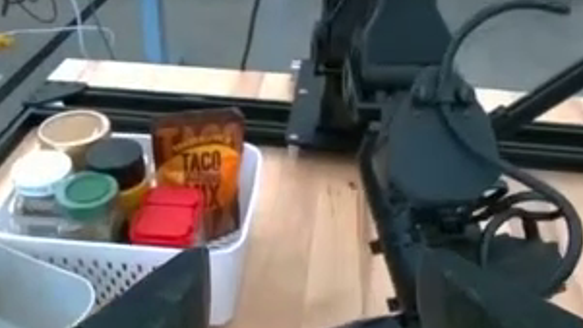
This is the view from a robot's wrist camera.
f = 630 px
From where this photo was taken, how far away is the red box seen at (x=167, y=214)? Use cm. Around 47.1cm.
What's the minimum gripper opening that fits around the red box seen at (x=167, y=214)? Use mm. It measures about 52mm.
